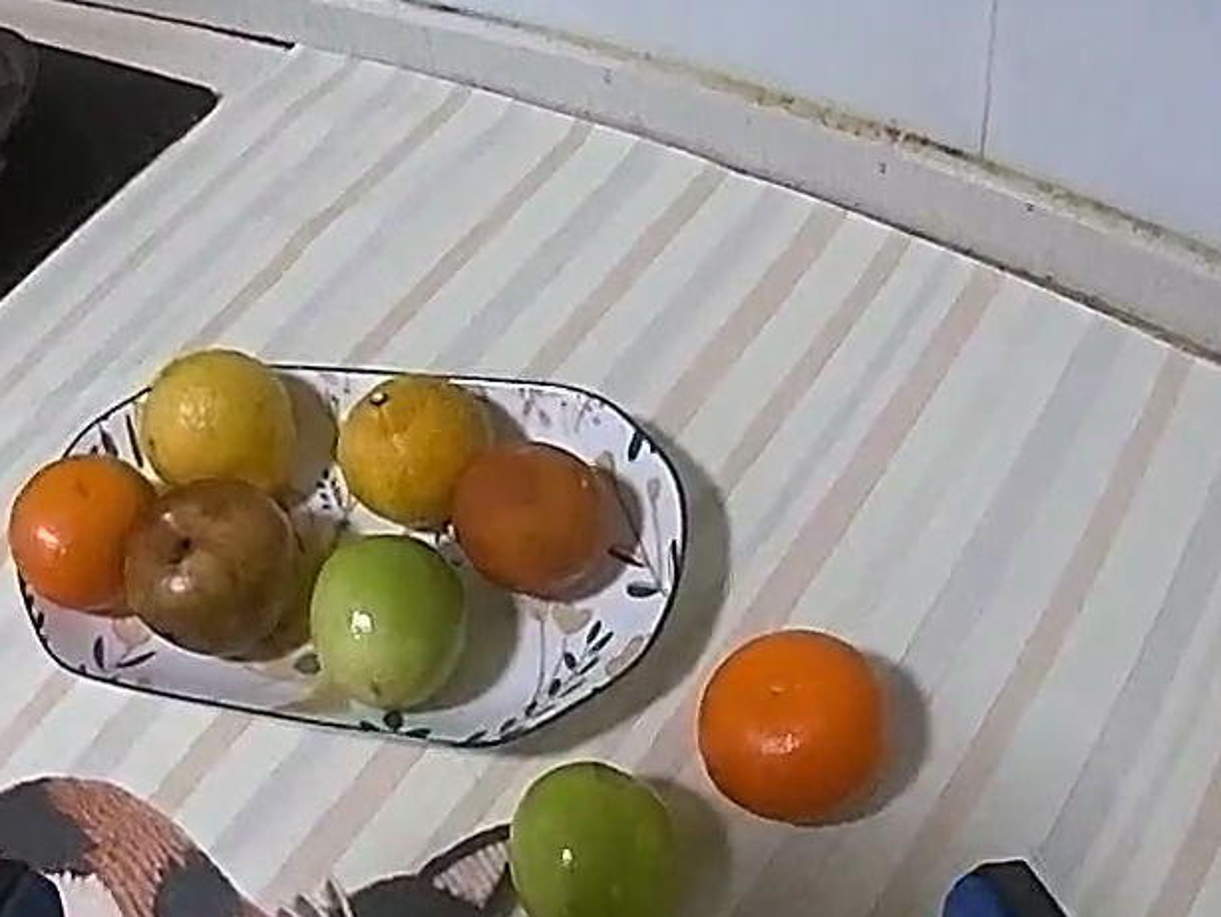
Which object lies further away from the lens, the small orange at [786, 719] or the plate?
[a] the plate
[b] the small orange
Answer: a
Does the small orange at [786, 719] fit in 0.15 m of space side to side?
[a] No
[b] Yes
Answer: b
Not the pixel distance, the real one: how far is the small orange at [786, 719] from the plate at [543, 657]?
[a] 0.06 m
[b] 0.10 m
[c] 0.20 m
Answer: b
